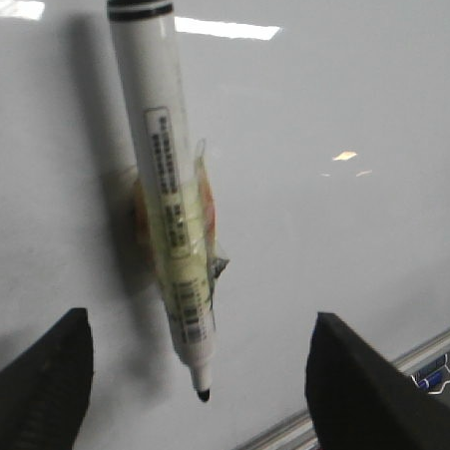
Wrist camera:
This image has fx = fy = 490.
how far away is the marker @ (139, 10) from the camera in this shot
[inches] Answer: 4.3 inches
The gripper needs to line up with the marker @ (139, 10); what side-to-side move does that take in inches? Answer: left 0.5 inches
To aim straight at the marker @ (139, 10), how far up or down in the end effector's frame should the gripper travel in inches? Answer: up 2.9 inches
